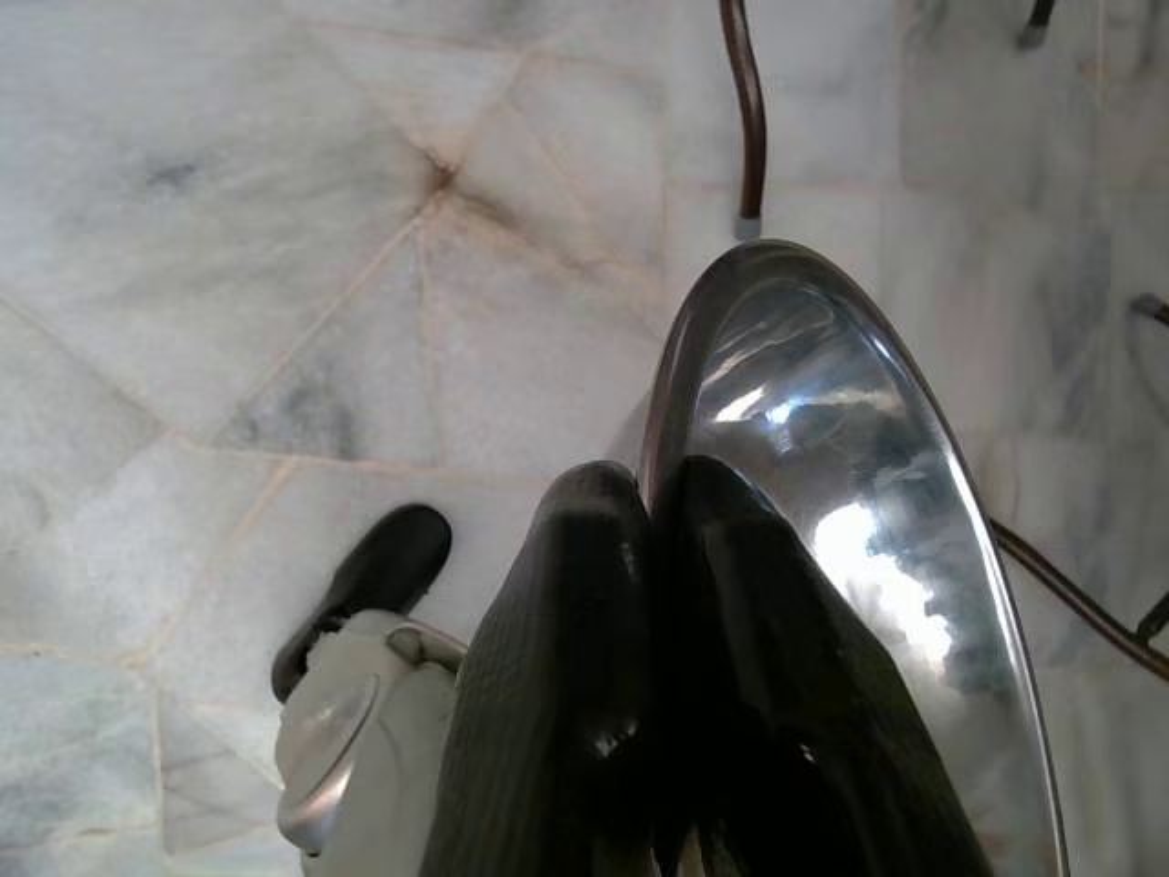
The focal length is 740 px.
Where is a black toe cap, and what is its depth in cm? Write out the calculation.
Location: (368, 576)
Opposite edges: (276, 696), (440, 514)
Size in the image = sqrt((440 - 276)**2 + (696 - 514)**2) = 245 px
True size ~ 19.5 cm
Depth = focal length * true size / size in the image = 740 * 19.5 / 245 = 58.9 cm
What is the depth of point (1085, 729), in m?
0.93
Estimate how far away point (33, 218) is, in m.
0.56
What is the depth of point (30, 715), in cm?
56.3
